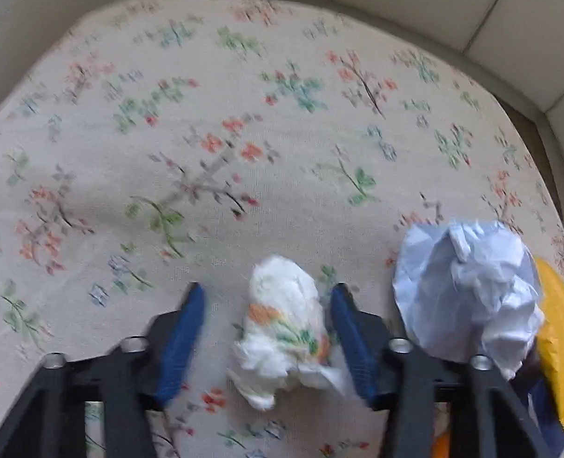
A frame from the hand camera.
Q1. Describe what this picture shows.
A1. A dark gripper reaches around a crumpled white piece with orange and green marks on a floral surface, with another crumpled pale piece and something yellow at the right.

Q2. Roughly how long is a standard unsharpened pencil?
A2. About 19 centimetres

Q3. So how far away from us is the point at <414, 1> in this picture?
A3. approx. 0.489 m

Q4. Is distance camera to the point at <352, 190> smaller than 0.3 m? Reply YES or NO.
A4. YES

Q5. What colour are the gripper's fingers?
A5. The gripper's fingers are black or very dark grey.

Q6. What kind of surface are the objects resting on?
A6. They are resting on a pale surface printed with small flowers and leafy sprigs.

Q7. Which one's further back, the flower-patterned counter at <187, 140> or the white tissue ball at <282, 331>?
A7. the flower-patterned counter

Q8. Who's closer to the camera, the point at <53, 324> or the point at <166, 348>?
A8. the point at <166, 348>

